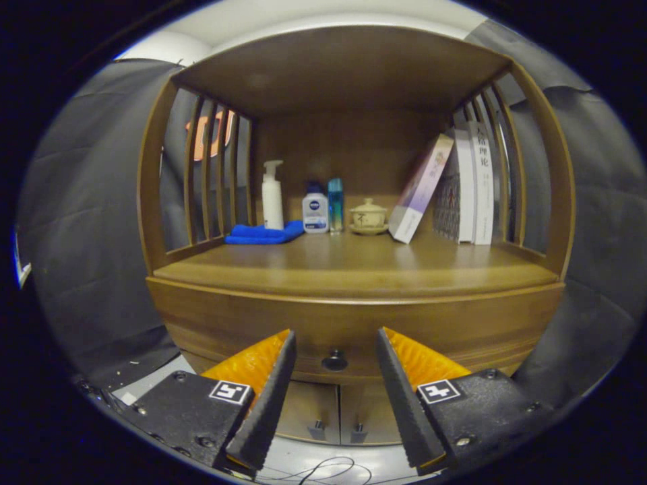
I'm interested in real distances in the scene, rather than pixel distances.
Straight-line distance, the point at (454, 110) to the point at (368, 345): 61 centimeters.
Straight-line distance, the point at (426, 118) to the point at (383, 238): 38 centimeters.
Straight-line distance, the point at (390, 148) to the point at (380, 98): 15 centimeters.
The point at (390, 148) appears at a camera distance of 47 centimeters.
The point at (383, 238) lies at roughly 42 centimeters from the camera.
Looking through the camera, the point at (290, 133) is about 50 centimeters away.
